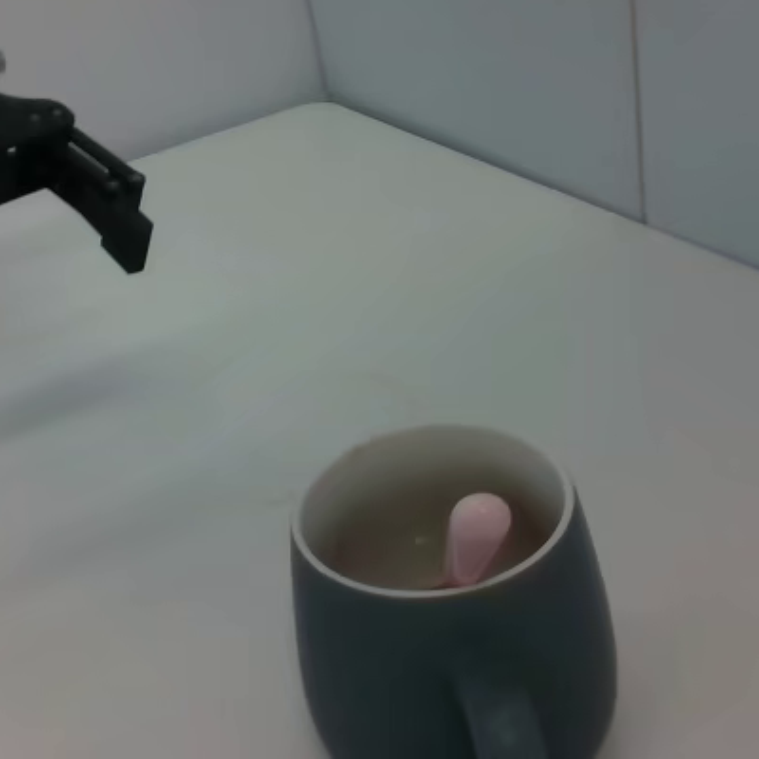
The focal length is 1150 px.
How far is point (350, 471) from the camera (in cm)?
35.4
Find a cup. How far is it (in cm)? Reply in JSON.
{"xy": [408, 680], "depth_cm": 29.3}
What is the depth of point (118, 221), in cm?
45.0
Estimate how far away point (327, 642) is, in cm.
31.5
